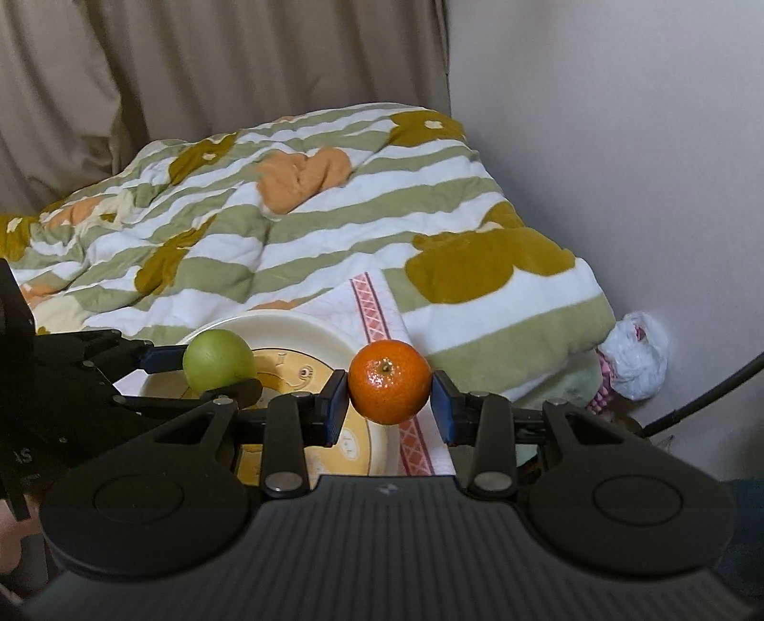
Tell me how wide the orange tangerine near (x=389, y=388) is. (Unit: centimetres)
3.3
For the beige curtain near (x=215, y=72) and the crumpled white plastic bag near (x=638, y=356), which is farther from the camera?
beige curtain
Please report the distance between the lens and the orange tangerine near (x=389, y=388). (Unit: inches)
5.0
